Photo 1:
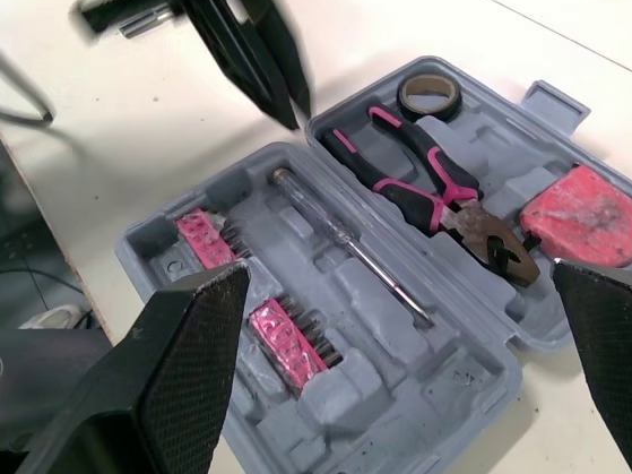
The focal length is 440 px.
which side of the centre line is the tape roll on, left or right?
right
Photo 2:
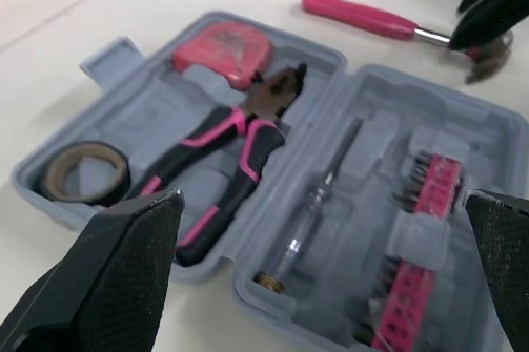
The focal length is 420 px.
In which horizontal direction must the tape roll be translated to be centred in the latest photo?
right
